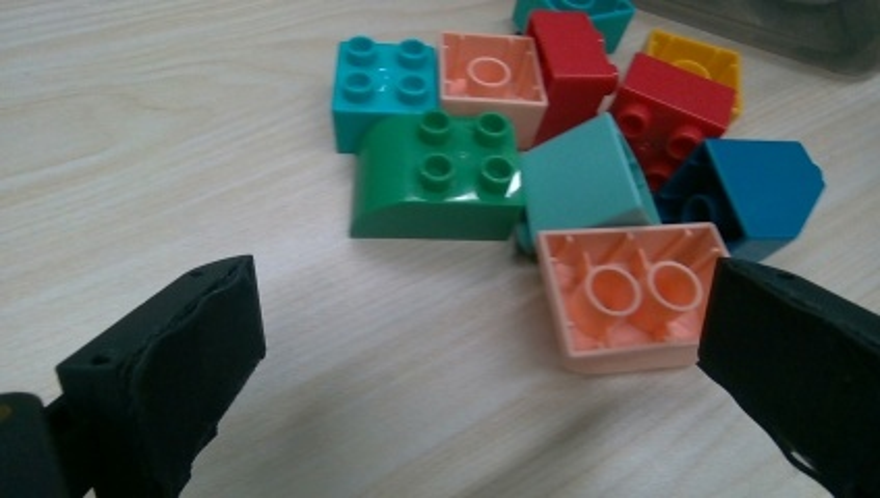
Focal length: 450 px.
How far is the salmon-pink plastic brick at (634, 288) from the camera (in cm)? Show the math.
True span ≈ 3.5 cm
Endpoints: (631, 228), (639, 367)
Span in pixels = √((639 − 631)² + (367 − 228)²) = 139 px
Distance = focal length × true span / span in pixels = 450 × 3.5 / 139 = 11.3 cm
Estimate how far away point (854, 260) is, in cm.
14.5
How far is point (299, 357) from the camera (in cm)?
11.5
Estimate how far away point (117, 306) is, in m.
0.117
